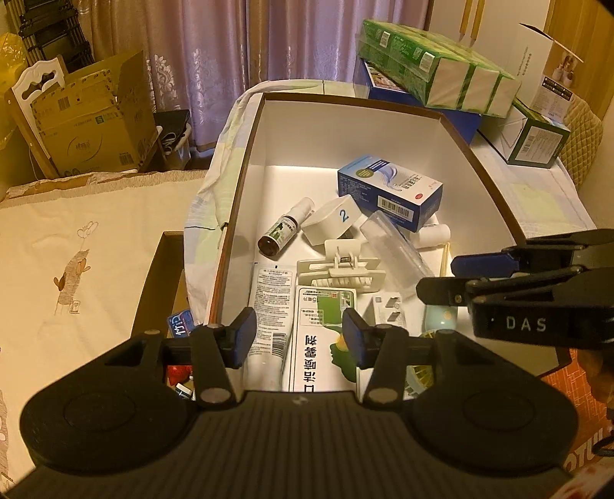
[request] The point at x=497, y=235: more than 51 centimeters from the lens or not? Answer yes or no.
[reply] no
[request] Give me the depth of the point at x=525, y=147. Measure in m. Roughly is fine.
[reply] Around 0.44 meters.
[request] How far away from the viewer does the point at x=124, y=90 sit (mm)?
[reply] The camera is 703 millimeters from the point at x=124, y=90.
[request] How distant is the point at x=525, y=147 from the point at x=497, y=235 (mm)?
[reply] Roughly 410 millimeters in a straight line.
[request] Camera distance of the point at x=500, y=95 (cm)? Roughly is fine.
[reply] 39 centimeters.
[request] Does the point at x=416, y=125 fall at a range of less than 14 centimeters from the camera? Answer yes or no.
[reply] no
